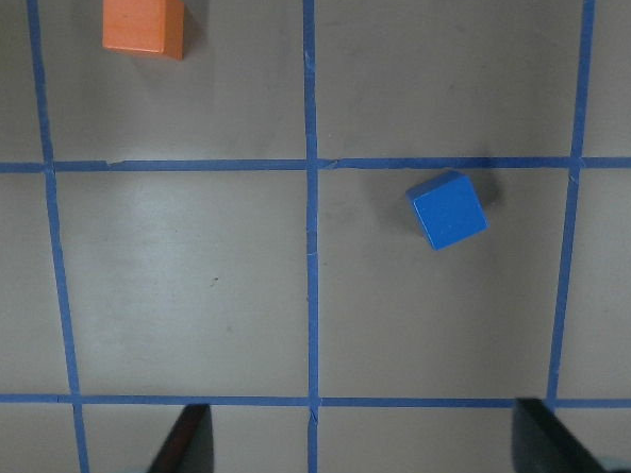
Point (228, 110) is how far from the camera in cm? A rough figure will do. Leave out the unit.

45

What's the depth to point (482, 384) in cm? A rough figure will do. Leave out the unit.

49

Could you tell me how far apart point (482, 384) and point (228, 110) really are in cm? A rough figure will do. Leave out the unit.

36

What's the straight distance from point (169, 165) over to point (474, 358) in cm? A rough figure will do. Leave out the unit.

35

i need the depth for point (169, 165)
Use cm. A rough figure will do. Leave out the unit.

46

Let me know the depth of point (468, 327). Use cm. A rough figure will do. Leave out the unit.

48

